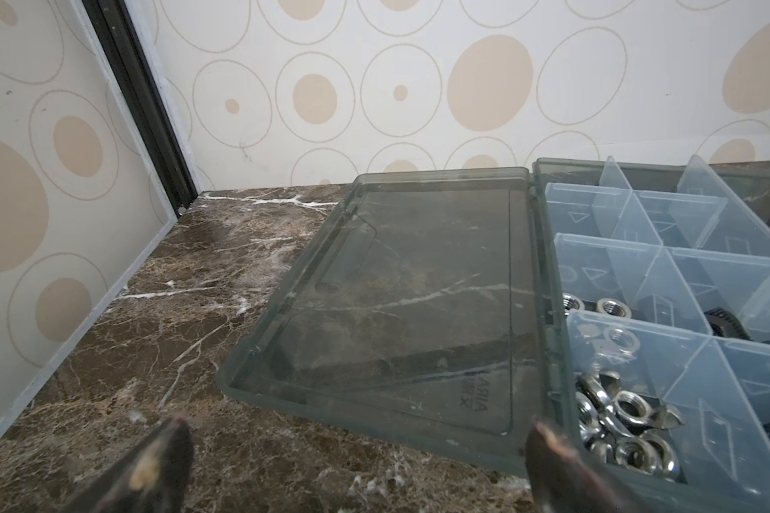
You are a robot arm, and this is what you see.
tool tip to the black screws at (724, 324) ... 0.252 m
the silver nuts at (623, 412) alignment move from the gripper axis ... 0.152 m right, then 0.079 m down
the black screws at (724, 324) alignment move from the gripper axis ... 0.226 m right, then 0.047 m down
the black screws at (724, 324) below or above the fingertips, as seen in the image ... above
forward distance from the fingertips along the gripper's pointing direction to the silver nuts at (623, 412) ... 0.068 m
